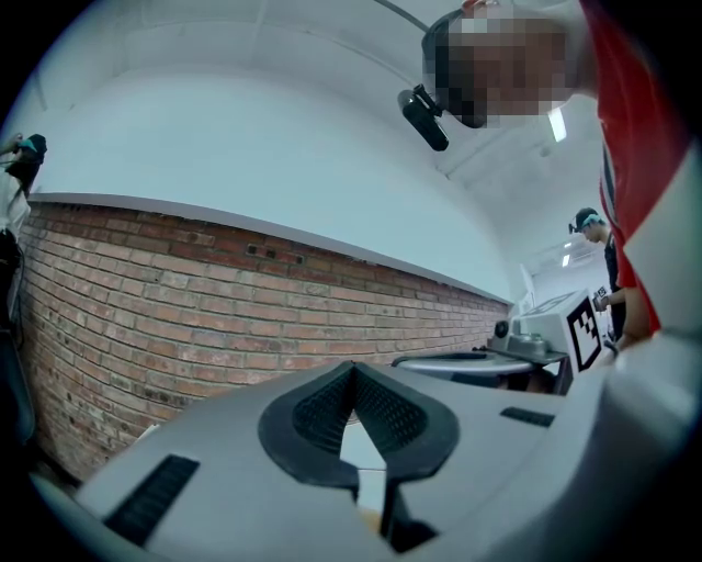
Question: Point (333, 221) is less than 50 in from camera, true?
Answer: Yes.

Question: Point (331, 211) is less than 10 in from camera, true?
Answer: No.

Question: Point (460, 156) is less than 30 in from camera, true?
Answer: No.

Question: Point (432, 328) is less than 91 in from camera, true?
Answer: Yes.

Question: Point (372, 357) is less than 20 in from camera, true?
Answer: No.

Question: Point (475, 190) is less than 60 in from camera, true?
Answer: No.

